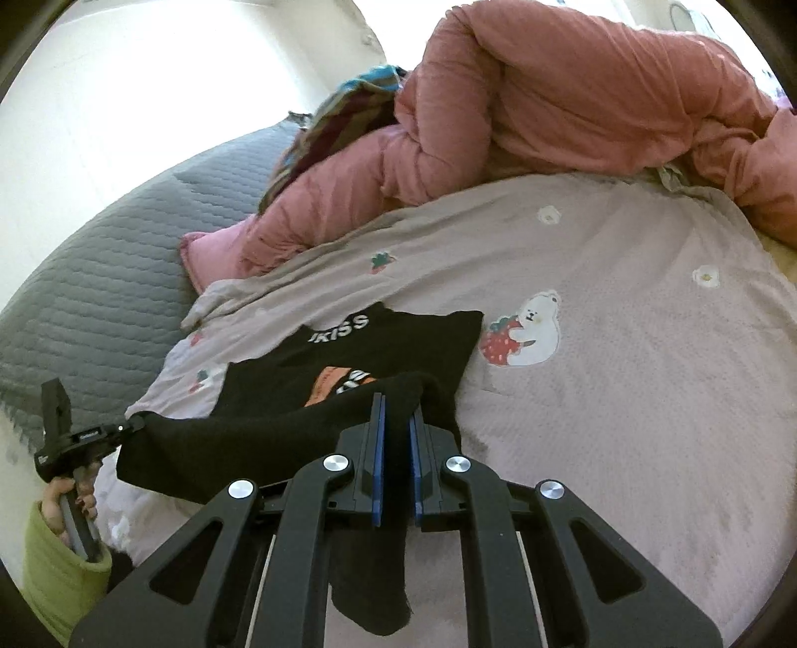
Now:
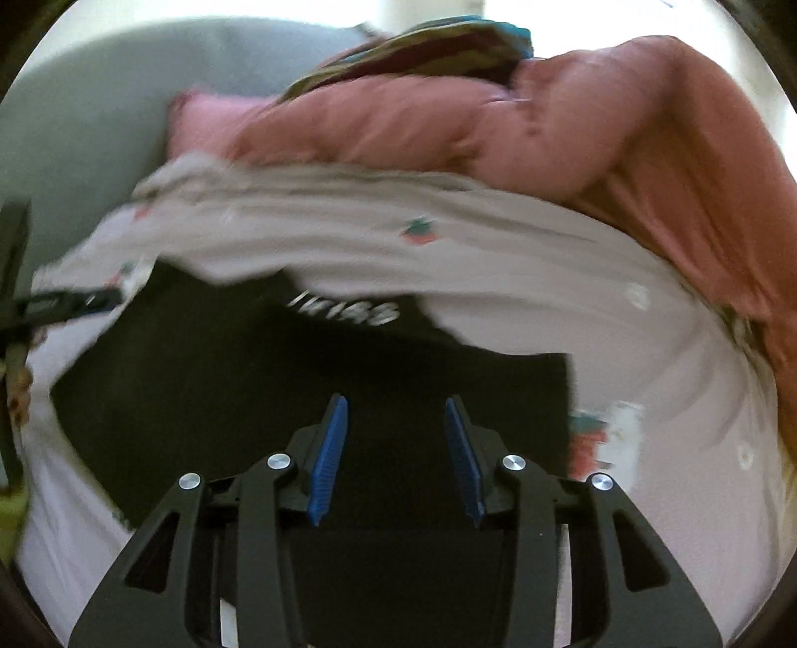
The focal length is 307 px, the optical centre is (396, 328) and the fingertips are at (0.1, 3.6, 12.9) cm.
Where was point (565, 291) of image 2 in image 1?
[483, 247]
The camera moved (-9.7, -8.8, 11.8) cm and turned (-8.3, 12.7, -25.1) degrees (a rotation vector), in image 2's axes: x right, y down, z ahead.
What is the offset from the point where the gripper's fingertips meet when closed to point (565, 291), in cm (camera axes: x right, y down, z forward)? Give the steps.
Match in image 1: (483, 247)
Lens distortion: too large to triangulate
Depth by eye: about 28.6 cm
Right of the camera: about 17.9 cm
Down from the camera: about -3.9 cm
Offset = (right, down, depth) - fingertips = (17.9, -3.9, 28.6) - (0.1, 3.6, 12.9) = (17.8, -7.5, 15.7) cm
Between the fingers? no
